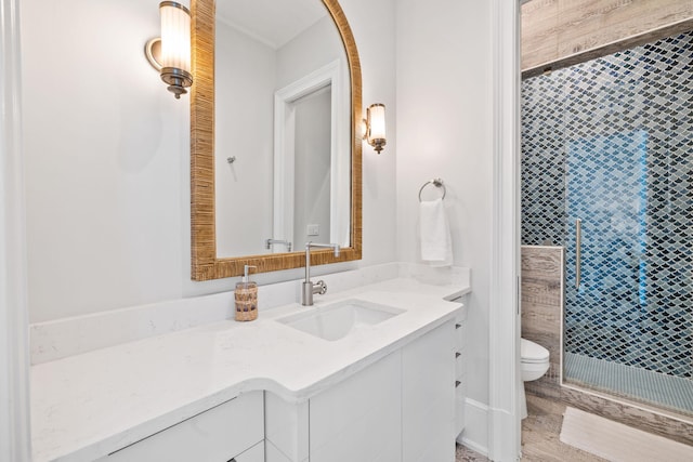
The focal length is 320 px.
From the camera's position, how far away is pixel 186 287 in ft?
3.66

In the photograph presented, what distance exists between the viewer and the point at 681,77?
85.2 inches

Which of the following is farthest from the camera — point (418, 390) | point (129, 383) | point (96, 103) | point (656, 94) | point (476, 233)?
point (656, 94)

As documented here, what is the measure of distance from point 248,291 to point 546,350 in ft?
6.11

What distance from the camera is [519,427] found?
155cm

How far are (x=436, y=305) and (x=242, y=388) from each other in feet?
2.88

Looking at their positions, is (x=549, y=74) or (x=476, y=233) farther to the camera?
(x=549, y=74)

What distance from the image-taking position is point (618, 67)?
2393 millimetres

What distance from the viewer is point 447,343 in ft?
4.32

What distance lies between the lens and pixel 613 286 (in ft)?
8.14

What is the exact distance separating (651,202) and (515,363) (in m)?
1.78

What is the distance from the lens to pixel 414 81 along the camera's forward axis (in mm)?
1909

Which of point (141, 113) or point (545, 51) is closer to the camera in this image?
point (141, 113)

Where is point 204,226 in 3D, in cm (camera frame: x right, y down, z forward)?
(-49, -2, 113)

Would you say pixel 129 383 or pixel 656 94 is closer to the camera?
pixel 129 383

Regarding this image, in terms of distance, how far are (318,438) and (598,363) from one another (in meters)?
2.62

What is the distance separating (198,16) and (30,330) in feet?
3.50

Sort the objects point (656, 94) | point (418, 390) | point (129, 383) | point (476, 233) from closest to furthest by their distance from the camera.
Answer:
1. point (129, 383)
2. point (418, 390)
3. point (476, 233)
4. point (656, 94)

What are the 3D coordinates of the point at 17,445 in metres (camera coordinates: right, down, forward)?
(-0.43, 0.28, 0.42)

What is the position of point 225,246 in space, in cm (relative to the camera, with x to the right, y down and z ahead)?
(-45, 6, 120)

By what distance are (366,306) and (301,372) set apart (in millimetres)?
696

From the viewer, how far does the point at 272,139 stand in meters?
1.33

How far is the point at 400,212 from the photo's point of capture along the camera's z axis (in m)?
2.00
